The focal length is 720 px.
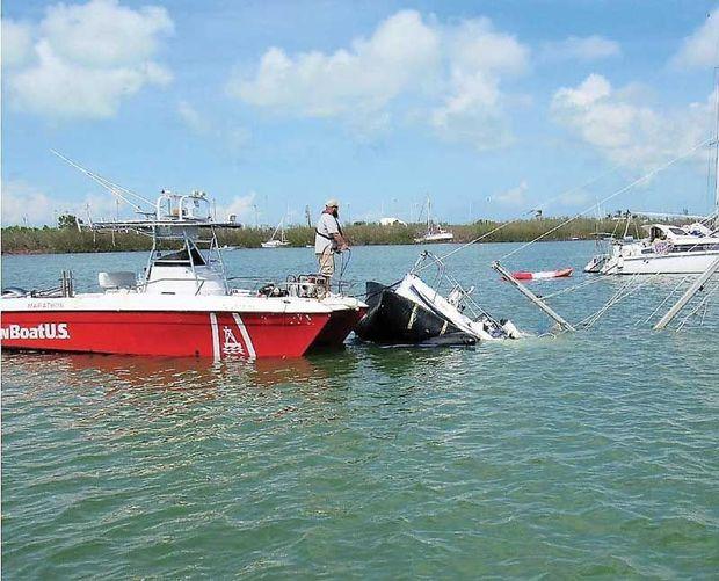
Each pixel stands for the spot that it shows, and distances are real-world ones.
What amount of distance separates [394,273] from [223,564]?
136ft

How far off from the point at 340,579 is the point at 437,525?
1494 millimetres

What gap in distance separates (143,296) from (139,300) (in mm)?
204

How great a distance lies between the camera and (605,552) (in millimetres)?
7188

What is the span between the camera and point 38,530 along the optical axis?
8000 mm

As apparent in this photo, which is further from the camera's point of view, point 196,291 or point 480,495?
point 196,291

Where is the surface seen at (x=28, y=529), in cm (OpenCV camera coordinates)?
(-370, 267, 805)

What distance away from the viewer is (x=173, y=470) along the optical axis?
976 cm

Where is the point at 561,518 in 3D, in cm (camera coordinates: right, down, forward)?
(222, 251, 793)

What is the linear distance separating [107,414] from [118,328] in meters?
4.79

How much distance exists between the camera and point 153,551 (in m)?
7.43

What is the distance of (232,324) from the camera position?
16.3m

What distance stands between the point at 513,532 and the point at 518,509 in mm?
586

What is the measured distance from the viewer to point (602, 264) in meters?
47.5

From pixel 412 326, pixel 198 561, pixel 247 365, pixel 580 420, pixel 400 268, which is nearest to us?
pixel 198 561

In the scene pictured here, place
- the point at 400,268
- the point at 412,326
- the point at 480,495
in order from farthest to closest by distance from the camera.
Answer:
the point at 400,268 > the point at 412,326 > the point at 480,495

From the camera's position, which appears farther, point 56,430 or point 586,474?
point 56,430

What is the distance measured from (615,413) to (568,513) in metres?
4.26

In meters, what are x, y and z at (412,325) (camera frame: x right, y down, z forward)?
(1.38, 0.91, 18.86)

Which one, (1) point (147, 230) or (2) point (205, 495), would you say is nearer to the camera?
(2) point (205, 495)

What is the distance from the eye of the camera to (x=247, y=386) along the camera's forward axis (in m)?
14.2

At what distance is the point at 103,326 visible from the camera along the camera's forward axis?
17.1 metres

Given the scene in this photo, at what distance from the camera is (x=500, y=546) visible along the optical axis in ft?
24.1
